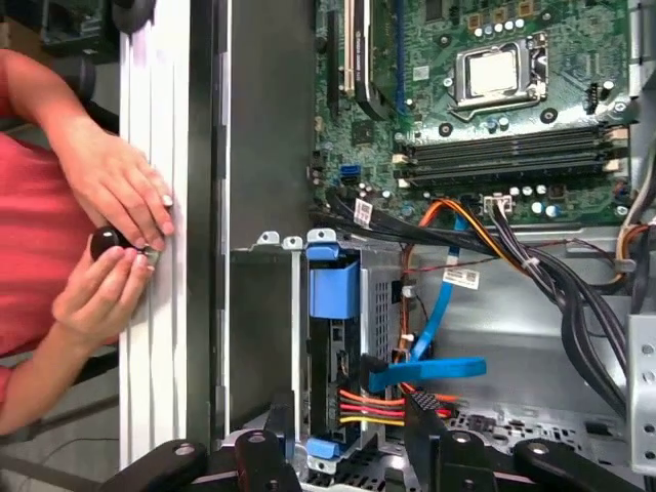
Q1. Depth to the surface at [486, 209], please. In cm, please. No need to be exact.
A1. about 30 cm

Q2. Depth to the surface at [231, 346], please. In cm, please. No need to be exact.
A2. about 26 cm

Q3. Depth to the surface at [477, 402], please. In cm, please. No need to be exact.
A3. about 33 cm

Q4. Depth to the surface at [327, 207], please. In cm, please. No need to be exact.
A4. about 36 cm

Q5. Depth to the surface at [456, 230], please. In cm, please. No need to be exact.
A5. about 29 cm

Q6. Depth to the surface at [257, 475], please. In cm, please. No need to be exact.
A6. about 9 cm

